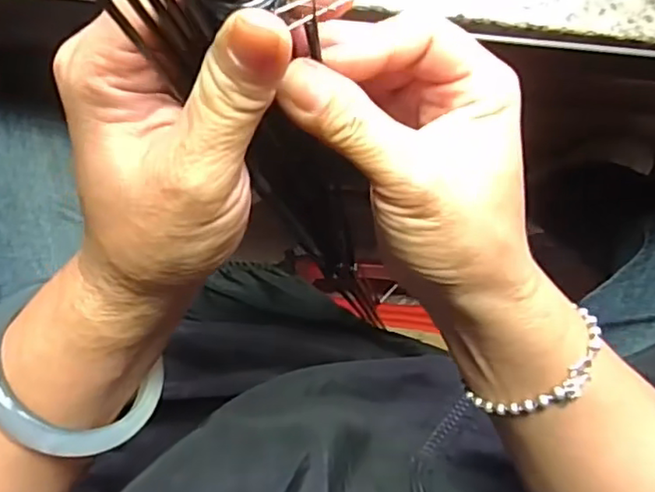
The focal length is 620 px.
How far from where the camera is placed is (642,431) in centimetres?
25.2

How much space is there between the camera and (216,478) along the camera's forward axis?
263 millimetres

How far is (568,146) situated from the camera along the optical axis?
873mm

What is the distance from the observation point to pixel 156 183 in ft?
0.560

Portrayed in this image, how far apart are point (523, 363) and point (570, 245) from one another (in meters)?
0.709

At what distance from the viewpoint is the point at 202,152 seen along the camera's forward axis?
0.546 feet

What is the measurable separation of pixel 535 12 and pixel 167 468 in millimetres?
257

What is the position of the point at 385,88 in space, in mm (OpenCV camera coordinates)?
(22, -59, 224)

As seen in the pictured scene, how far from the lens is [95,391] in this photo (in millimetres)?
231

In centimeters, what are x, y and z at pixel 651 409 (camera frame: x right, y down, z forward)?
(13.4, 6.6, 25.7)

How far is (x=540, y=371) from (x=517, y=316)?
30 millimetres

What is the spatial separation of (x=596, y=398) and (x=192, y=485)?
0.161 m

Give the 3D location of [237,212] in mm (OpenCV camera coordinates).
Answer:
(-26, -11, 186)

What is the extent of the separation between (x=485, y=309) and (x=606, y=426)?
0.253ft

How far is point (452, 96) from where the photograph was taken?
0.685ft

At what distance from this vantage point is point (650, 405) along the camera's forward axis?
0.258 meters

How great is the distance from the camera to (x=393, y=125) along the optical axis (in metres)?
0.196
